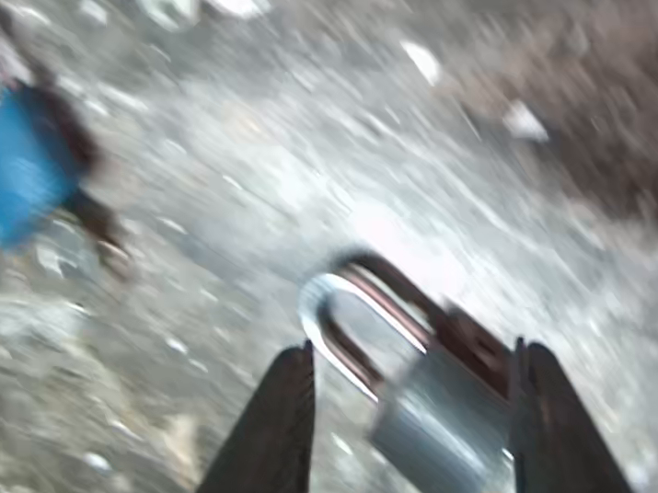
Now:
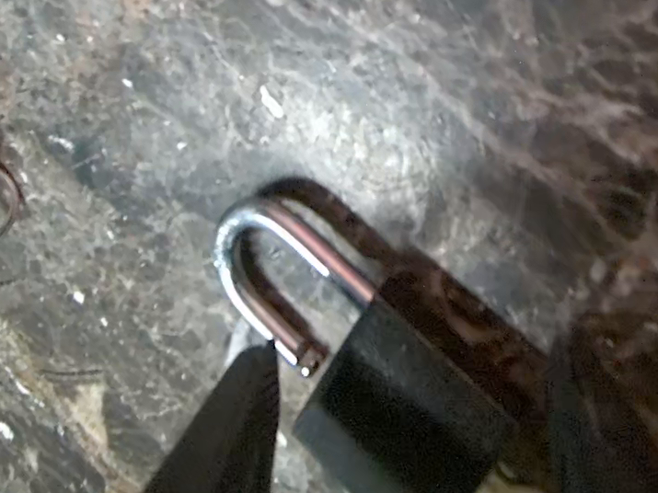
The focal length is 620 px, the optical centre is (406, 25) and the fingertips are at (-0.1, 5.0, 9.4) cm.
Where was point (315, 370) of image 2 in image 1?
[375, 393]
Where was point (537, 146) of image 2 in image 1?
[535, 233]
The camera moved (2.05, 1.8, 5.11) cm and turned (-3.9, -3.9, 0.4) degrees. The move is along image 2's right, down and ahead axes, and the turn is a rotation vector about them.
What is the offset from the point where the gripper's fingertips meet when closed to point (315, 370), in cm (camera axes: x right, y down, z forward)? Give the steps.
Same point in image 1: (375, 393)
Lens distortion: small
With the camera's turn undone = (375, 393) rotated by (3.9, 3.9, -0.4) degrees = (420, 338)
Shift in x = 420 - 315 = 105 px
Pixels from centre = 420 - 406 = 14 px
Depth = (focal length * move right - pixels from centre * move ahead) / shift = (620 * 2.05 - 14 * 5.11) / 105 = (1271 - 71.54) / 105 = 1199.46 / 105 = 11.4 cm
Right of the camera ~ -1.7 cm
Down from the camera ~ 5.9 cm
From the fingertips = (right, down, depth) - fingertips = (-1.7, 5.9, 11.4) - (-0.1, 5.0, 9.4) = (-1.6, 0.9, 2.0) cm
Would the fingertips close on that exact spot? maybe
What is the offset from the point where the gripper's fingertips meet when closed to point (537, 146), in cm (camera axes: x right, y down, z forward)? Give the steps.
Same point in image 1: (535, 233)
Lens distortion: small, but non-square pixels can throw off triangulation
Depth ~ 9.4 cm
Right of the camera = (x - centre x) * depth / focal length = (537 - 406) * 9.4 / 620 = 2.0 cm
Down from the camera = (y - centre y) * depth / focal length = (146 - 25) * 9.4 / 620 = 1.8 cm
From the fingertips = (right, down, depth) - fingertips = (2.0, 1.8, 9.4) - (-0.1, 5.0, 9.4) = (2.1, -3.2, 0.0) cm
Would the fingertips close on that exact spot? no
